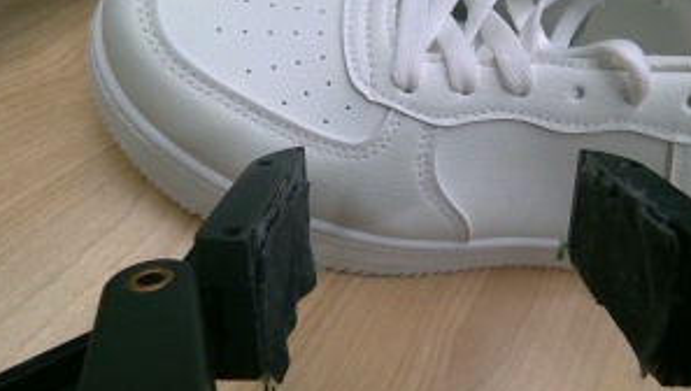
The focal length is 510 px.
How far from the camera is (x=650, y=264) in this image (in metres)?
0.075

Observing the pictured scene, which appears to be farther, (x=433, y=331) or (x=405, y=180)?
(x=433, y=331)

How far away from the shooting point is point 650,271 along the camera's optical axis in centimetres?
7.5

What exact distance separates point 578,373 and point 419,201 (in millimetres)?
108

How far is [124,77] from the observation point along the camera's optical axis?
0.486 feet

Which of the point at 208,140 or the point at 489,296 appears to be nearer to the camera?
the point at 208,140

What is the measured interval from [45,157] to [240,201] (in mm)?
122

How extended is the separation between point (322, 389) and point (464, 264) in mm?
65

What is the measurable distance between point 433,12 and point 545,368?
0.463 feet

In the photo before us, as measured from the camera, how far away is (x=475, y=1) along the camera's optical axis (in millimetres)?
146

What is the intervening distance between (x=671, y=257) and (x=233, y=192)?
0.226 ft

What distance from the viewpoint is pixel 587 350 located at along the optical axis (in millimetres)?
202

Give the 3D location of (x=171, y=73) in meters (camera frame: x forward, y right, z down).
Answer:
(0.142, -0.048, -0.034)

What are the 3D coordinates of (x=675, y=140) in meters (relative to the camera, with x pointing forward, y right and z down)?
(0.138, 0.097, -0.016)

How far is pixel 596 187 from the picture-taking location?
0.302ft

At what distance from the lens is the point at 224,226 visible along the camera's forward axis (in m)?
0.075

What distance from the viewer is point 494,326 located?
0.194 metres

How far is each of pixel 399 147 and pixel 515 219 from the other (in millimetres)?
47

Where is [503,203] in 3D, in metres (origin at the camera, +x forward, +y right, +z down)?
(0.157, 0.051, 0.003)

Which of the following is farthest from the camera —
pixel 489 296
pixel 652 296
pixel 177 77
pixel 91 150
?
pixel 489 296

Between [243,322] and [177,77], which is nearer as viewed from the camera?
[243,322]

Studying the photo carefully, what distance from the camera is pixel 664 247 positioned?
72 mm

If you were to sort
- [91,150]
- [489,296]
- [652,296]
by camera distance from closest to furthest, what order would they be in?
[652,296], [91,150], [489,296]
